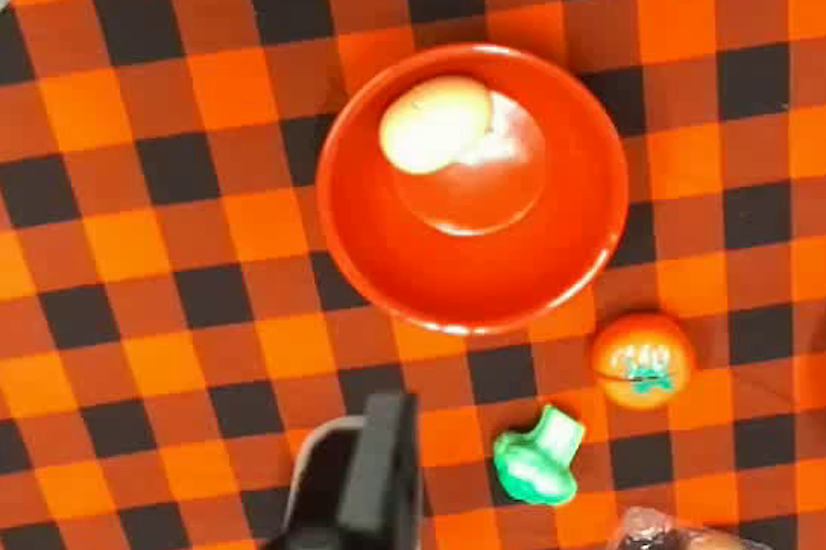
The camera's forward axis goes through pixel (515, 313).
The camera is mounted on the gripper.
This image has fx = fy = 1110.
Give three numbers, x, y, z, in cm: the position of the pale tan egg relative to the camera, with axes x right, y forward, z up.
(-4.2, 58.0, 9.9)
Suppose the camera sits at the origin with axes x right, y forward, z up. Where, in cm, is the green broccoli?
(1.6, 69.0, -9.0)
